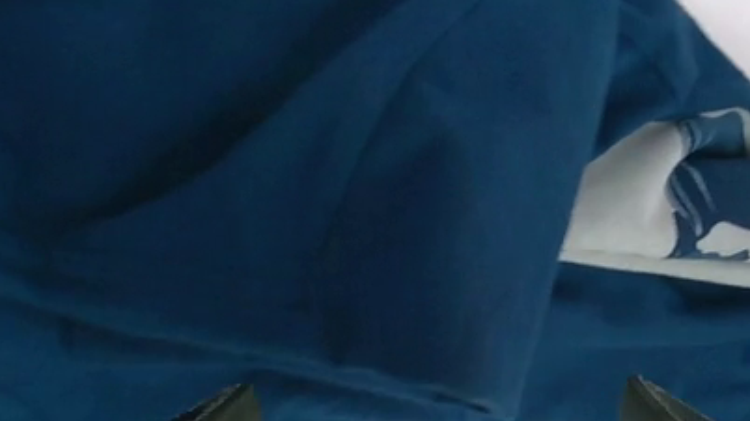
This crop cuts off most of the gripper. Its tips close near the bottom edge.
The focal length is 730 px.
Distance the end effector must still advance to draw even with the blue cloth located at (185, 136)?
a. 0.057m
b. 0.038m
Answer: a.
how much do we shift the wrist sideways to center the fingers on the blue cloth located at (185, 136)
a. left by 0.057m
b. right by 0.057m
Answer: a.
